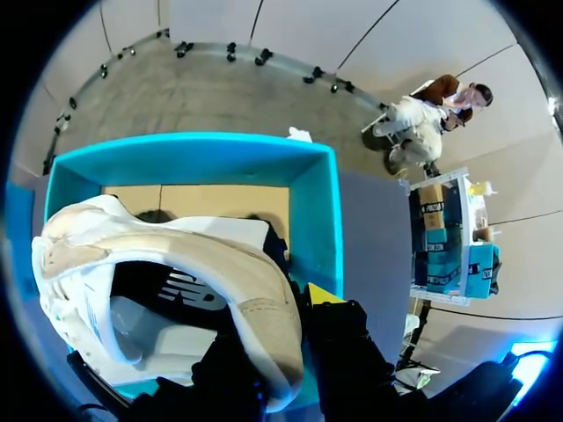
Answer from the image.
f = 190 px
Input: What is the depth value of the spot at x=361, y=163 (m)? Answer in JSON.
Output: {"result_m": 1.378}
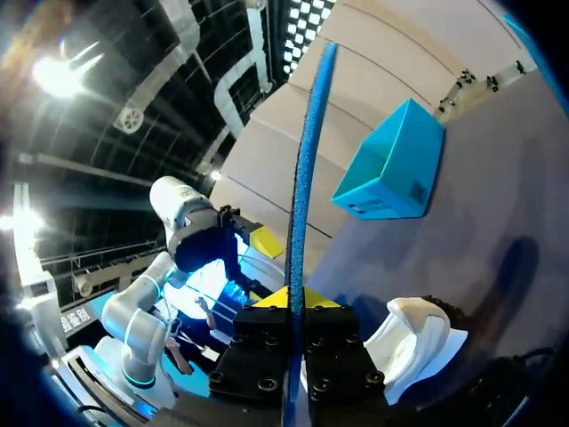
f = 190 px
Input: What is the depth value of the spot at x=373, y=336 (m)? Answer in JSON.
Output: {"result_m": 0.194}
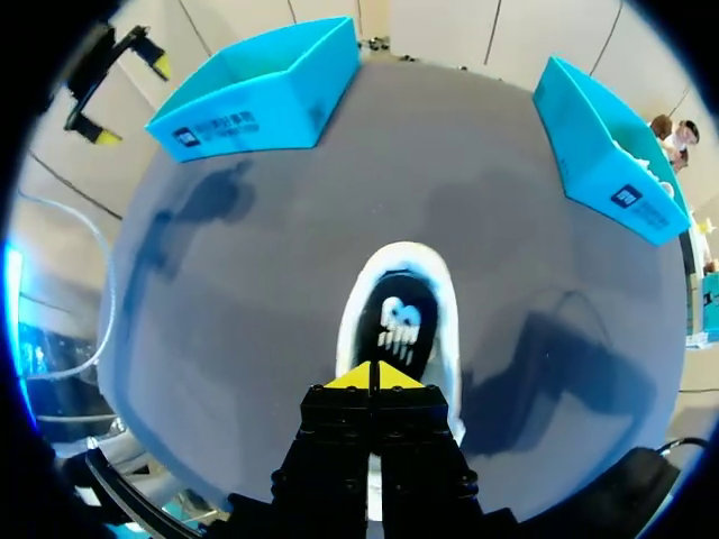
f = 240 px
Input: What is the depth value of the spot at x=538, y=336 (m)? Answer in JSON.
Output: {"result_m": 0.234}
